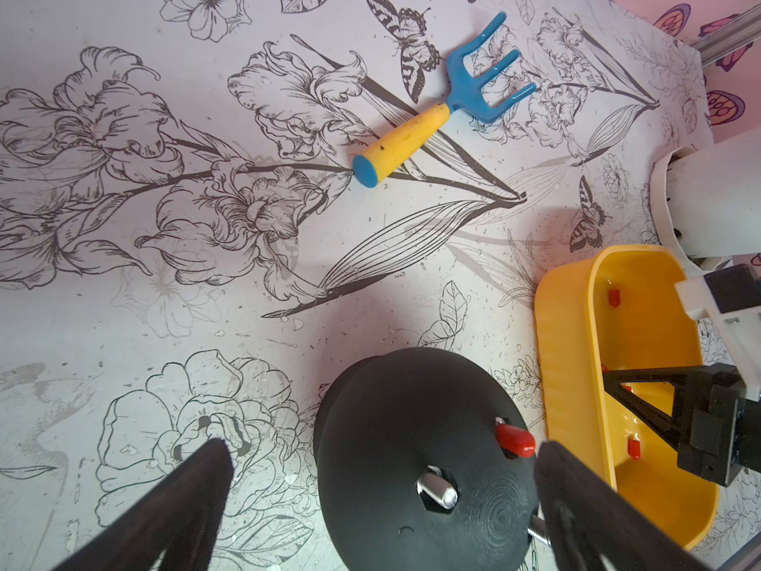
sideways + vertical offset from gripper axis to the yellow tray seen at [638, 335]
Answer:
0.282 metres right, then 0.132 metres down
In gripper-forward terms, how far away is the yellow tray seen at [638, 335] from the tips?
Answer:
around 0.231 metres
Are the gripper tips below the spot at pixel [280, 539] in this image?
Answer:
no
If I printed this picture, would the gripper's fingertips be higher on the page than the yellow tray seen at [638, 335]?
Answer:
no
